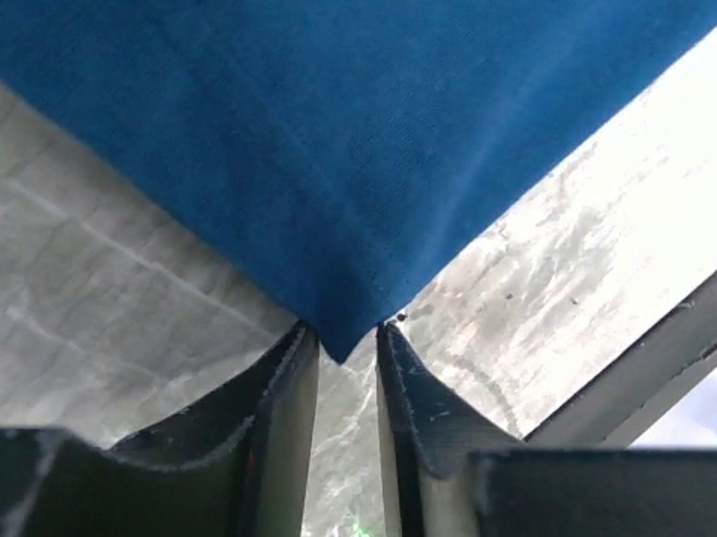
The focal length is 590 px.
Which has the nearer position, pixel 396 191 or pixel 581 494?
pixel 581 494

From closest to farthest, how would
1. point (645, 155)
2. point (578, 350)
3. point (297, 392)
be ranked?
point (297, 392), point (645, 155), point (578, 350)

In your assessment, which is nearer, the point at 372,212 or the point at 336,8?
the point at 336,8

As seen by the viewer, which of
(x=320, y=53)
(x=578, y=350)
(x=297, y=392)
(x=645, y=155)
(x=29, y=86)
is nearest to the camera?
(x=29, y=86)

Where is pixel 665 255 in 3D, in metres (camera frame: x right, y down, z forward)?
(0.132, -0.005, 0.249)

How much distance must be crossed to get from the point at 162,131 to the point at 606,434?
1.049 ft

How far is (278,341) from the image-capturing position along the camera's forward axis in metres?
0.145

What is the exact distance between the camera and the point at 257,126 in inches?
4.25

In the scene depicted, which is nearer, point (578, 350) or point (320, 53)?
point (320, 53)

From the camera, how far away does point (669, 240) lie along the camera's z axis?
24.3 cm

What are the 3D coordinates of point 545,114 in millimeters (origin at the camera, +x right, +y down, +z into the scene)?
(47, -39, 147)

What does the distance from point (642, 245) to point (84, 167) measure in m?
0.207

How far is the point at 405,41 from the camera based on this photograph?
4.51 inches

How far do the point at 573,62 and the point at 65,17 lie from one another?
11.2 cm

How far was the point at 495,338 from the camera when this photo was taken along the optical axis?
21.2cm

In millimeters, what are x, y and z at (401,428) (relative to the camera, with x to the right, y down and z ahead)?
(6, 24, 88)

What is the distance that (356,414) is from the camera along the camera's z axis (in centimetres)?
19.2

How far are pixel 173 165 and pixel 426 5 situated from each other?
0.057 m

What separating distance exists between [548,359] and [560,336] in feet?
0.042

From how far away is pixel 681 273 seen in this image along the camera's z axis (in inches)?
10.72

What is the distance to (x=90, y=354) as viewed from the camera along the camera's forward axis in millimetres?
123

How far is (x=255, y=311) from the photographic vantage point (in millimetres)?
140

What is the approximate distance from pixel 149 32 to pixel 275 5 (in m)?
0.021
